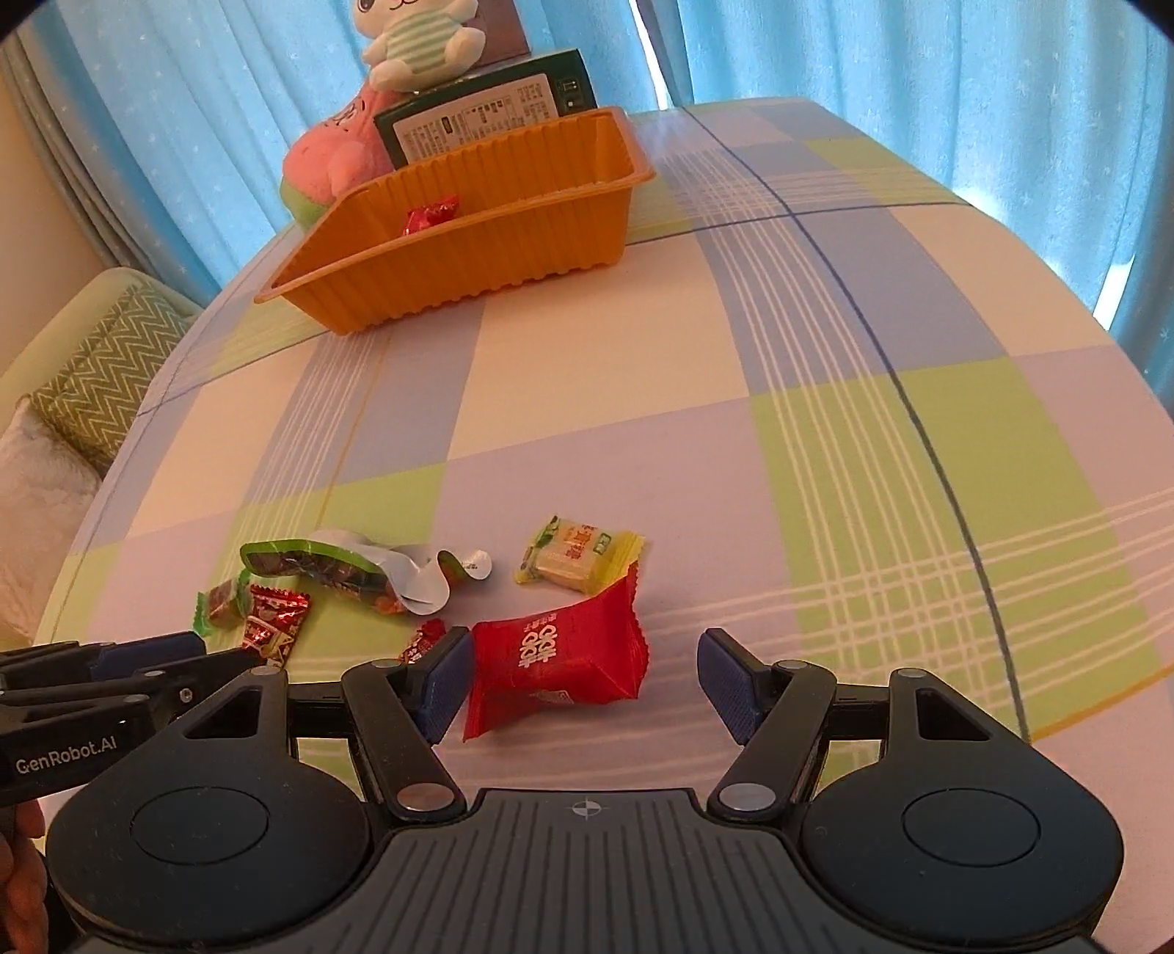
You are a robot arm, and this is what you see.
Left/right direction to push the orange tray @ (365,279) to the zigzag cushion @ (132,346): left.
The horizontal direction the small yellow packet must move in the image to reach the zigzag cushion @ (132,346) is left.
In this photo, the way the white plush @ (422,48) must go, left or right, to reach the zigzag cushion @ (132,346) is left.
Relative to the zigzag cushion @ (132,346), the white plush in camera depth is closer.
